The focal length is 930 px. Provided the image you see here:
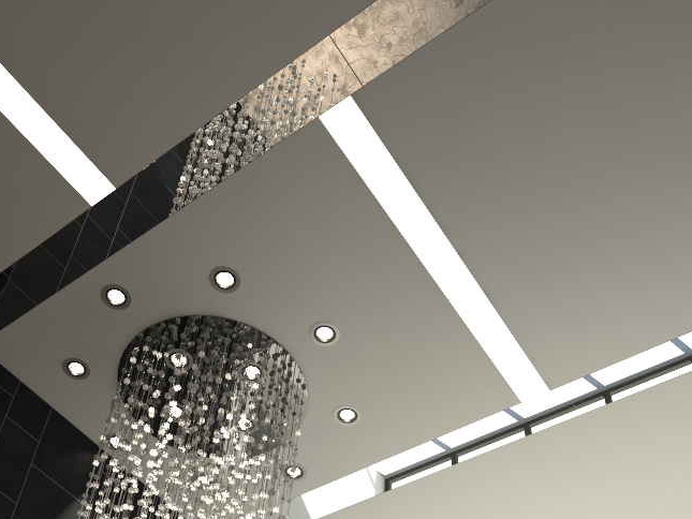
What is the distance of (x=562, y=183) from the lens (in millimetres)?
5311

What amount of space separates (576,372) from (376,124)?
2083mm

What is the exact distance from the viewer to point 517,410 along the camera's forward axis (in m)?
6.25

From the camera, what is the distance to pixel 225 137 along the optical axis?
5.25m

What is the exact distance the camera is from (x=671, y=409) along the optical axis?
617cm

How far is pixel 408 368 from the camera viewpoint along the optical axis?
20.0 feet

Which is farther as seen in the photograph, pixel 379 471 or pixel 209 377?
pixel 379 471

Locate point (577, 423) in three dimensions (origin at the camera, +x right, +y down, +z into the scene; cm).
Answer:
(156, 107, 628)

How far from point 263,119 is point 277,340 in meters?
1.44

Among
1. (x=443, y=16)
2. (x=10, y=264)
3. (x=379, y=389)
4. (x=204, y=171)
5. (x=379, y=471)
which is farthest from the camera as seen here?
(x=379, y=471)

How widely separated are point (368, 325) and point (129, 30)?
6.95 feet

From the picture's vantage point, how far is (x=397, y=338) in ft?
19.5

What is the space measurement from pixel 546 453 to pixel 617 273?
1.49 m

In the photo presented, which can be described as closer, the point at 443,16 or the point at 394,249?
the point at 443,16

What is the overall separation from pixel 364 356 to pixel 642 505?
8.06 ft

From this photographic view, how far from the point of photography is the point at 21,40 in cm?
501

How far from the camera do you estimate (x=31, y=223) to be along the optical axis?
18.4 ft

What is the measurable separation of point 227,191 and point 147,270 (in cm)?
76

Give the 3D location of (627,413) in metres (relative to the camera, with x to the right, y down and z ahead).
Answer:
(1.86, 1.00, 6.21)

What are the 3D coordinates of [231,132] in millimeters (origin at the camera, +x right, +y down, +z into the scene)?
(-607, -638, 5231)

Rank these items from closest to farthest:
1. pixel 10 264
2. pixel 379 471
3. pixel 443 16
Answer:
pixel 443 16
pixel 10 264
pixel 379 471

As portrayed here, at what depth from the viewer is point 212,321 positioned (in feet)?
19.5
